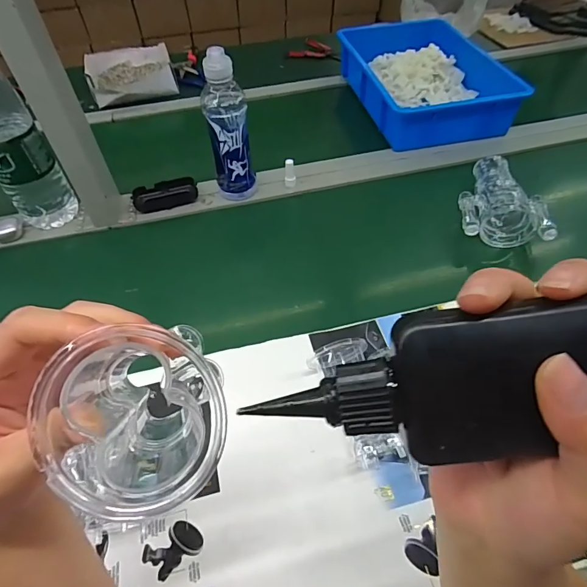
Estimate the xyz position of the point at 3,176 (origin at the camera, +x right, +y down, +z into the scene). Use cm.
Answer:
(-42.8, -17.2, 60.6)

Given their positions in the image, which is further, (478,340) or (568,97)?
(568,97)

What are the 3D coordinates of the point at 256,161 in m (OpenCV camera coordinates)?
(-0.096, -0.344, 1.064)

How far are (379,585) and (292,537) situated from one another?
0.09 m

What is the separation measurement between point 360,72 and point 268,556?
2.925 feet

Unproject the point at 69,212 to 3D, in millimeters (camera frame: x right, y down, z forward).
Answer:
(-394, -142, 719)

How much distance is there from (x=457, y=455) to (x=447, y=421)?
0.041ft

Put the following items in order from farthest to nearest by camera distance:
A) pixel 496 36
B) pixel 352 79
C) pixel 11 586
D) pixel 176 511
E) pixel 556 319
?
pixel 496 36, pixel 352 79, pixel 176 511, pixel 11 586, pixel 556 319

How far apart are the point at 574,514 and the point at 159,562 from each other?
1.233ft

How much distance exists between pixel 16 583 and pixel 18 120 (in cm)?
62.4

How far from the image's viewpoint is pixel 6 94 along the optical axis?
579mm

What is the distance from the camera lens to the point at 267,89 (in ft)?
3.42

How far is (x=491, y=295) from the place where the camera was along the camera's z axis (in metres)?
0.13

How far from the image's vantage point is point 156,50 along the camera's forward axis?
3.499 ft

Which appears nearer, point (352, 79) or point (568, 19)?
point (352, 79)

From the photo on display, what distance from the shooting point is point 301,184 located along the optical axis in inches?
29.70

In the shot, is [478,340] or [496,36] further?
[496,36]

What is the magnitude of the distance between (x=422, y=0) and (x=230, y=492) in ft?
4.29

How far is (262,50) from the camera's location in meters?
1.14

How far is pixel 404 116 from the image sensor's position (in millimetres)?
775

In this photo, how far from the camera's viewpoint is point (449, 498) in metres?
0.19

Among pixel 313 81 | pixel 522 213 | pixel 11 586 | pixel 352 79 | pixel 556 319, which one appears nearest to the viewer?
pixel 556 319

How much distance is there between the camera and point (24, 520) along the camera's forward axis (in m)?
0.22
